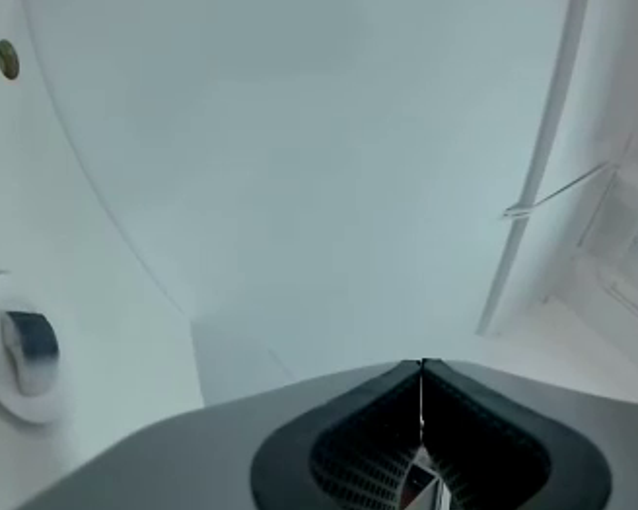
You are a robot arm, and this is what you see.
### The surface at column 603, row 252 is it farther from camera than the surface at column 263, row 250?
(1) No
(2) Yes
2

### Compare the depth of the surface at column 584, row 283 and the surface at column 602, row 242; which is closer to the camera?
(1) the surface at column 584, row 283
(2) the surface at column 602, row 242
2

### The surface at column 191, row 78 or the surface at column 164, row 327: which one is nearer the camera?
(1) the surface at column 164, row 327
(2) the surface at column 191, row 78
2

